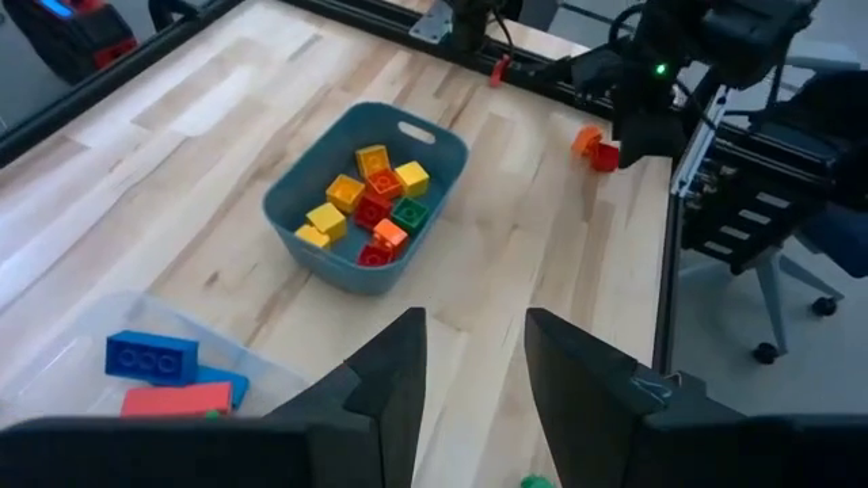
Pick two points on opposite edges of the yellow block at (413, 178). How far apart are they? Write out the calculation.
True span ≈ 4.0 cm
Edge pixels: (407, 163), (420, 194)
Apparent span = √((420 - 407)² + (194 - 163)²) = 34 px
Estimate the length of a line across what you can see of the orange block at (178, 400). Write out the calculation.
True span ≈ 7.9 cm
Edge pixels: (123, 404), (230, 397)
Apparent span = √((230 - 123)² + (404 - 397)²) = 107 px
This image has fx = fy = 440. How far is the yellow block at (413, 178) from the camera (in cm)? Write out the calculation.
Distance from the camera = focal length × true span / apparent span = 440 × 4.0 / 34 = 51.8 cm
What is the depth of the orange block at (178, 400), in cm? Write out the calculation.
Distance from the camera = focal length × true span / apparent span = 440 × 7.9 / 107 = 32.5 cm
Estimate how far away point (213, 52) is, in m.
0.63
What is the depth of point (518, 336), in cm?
45.2
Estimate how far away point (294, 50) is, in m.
0.66
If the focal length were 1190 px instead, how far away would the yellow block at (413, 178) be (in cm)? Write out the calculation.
Distance from the camera = focal length × true span / apparent span = 1190 × 4.0 / 34 = 140.0 cm
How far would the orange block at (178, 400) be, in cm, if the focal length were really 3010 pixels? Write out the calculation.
Distance from the camera = focal length × true span / apparent span = 3010 × 7.9 / 107 = 222.2 cm
